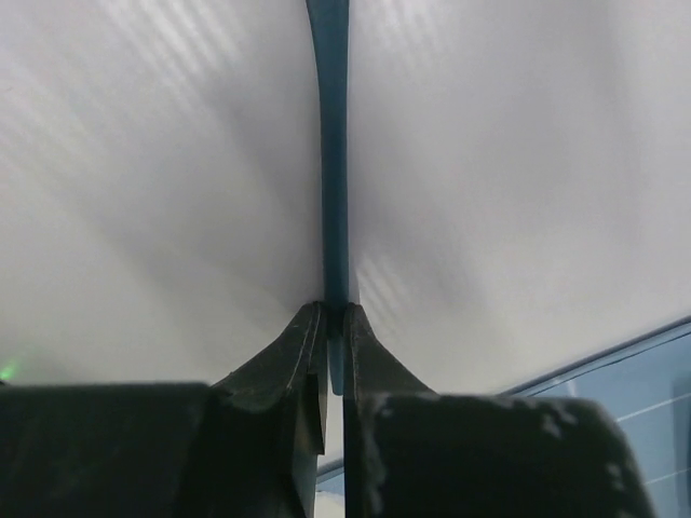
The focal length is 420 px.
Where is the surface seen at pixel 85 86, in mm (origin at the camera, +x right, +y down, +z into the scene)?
(-62, -42, 98)

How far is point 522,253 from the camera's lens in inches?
5.40

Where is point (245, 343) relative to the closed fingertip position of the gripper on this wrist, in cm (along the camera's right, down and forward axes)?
(-3.3, 1.2, 0.1)

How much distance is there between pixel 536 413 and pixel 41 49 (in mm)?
119

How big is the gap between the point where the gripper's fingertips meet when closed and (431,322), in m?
0.03

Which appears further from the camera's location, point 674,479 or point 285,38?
point 674,479

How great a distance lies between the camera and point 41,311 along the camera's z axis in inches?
5.31

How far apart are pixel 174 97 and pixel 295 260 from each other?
5.6 cm

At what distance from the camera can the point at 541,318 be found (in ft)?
0.51

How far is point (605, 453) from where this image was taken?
0.03 metres

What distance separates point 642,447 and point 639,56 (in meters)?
0.20

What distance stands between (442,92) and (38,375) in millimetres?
166

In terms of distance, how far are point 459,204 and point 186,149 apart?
7.7cm

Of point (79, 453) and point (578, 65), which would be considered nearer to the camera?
point (79, 453)

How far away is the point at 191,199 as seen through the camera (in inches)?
4.61

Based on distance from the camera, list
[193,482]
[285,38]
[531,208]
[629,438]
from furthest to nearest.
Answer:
[629,438] → [531,208] → [285,38] → [193,482]

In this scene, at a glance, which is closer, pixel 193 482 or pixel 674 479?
pixel 193 482

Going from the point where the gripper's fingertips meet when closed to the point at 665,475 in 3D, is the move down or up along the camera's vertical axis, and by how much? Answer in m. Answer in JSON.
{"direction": "down", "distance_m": 0.102}

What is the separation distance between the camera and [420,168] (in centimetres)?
11.7

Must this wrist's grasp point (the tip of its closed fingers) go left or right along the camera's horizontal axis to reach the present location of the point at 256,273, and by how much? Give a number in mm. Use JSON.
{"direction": "left", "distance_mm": 25}

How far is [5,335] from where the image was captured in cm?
13.9

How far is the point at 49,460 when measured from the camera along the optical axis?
0.102ft

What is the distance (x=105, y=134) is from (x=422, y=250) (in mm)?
93

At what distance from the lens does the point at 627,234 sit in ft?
0.45

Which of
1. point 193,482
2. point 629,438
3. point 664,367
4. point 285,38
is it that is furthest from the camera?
point 629,438

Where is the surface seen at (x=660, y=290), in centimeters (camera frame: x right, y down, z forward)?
(11.3, 1.0, 15.2)

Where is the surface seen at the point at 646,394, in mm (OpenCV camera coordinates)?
(133, 59, 187)
